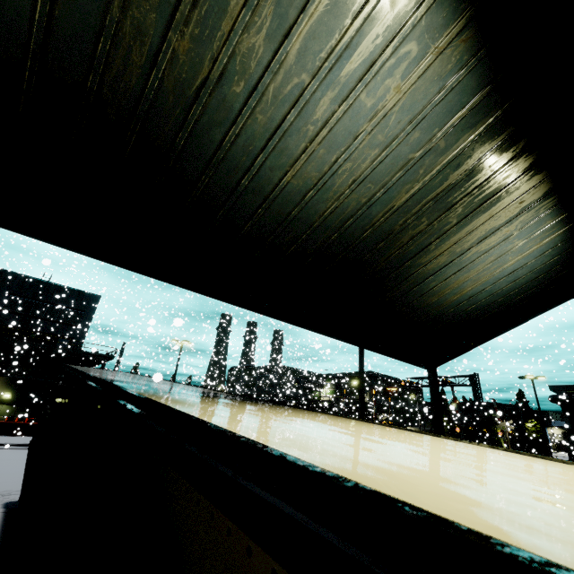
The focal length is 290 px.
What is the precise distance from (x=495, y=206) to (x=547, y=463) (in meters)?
4.75

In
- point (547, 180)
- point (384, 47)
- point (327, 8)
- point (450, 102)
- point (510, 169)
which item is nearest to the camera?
point (327, 8)

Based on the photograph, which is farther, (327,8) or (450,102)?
(450,102)

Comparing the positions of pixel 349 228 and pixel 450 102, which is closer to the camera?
pixel 450 102

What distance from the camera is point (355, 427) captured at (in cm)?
257

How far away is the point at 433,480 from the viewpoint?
3.11 feet

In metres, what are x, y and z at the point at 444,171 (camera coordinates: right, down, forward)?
(2.51, -1.84, 4.58)

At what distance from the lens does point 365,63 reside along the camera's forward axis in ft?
10.9

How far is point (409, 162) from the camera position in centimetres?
436

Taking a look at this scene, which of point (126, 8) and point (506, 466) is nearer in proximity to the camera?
point (506, 466)

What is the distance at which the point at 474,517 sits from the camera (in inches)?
25.1

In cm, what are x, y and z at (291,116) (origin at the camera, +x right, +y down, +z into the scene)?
(6, -215, 360)

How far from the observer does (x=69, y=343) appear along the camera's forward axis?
107ft

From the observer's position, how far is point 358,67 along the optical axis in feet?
11.0

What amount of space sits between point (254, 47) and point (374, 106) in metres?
1.62

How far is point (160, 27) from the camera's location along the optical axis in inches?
111

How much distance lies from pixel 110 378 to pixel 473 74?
702cm

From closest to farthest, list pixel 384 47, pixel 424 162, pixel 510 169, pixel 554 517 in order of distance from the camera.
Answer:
pixel 554 517
pixel 384 47
pixel 424 162
pixel 510 169

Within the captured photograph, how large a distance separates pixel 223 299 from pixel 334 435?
453 cm

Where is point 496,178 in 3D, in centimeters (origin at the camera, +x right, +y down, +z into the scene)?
(355, -183, 486)

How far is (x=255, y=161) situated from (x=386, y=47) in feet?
6.47

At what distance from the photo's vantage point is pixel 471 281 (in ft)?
23.0

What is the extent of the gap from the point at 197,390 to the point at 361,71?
551cm
